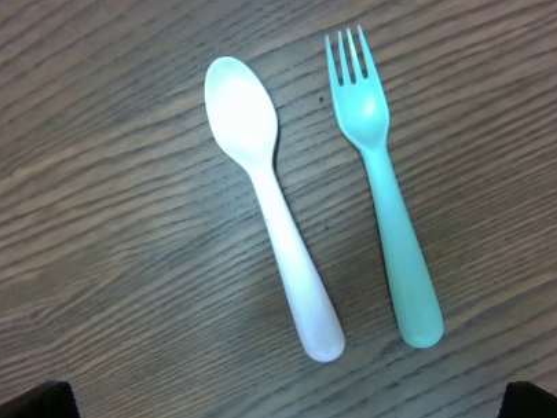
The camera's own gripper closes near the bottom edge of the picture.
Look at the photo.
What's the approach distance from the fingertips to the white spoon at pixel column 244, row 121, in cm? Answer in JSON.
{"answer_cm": 15.2}
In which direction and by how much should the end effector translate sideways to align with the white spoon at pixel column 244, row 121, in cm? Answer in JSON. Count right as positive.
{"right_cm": -1.9}
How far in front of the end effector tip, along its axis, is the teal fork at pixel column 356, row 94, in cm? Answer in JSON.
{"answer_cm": 15.5}
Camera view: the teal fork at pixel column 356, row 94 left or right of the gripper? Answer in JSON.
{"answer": "right"}
